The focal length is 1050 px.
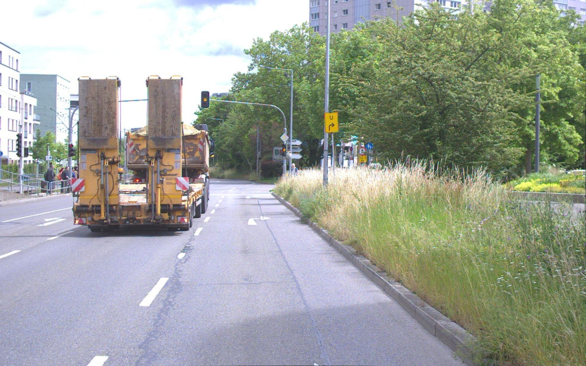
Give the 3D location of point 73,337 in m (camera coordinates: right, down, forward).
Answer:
(-1.95, 1.41, 9.37)

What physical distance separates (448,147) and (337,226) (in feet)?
39.1

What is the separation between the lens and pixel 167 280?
14059 millimetres

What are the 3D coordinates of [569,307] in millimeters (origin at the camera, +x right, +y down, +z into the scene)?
(1871, 857, 7026)

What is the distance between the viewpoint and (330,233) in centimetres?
2243

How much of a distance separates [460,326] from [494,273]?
0.79 metres

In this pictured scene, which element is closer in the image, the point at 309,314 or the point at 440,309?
the point at 440,309

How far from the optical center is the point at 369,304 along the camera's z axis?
11444 mm

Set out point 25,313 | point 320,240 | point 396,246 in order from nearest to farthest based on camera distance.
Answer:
point 25,313
point 396,246
point 320,240

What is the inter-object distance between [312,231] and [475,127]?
11.1 meters

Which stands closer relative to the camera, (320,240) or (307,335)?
(307,335)

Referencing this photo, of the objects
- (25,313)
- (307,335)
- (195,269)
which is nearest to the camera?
(307,335)

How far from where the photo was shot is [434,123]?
107 ft

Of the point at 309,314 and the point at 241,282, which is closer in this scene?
the point at 309,314

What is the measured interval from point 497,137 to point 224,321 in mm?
23481

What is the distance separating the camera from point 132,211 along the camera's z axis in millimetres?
22733

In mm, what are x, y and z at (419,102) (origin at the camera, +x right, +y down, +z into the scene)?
(3904, -2303, 31683)

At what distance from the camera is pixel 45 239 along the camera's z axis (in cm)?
2235

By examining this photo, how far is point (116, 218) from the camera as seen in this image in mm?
22717

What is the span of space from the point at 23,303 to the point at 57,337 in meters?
2.63

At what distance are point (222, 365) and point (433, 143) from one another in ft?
82.9

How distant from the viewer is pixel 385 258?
13.9m

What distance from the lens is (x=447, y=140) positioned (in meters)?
32.8
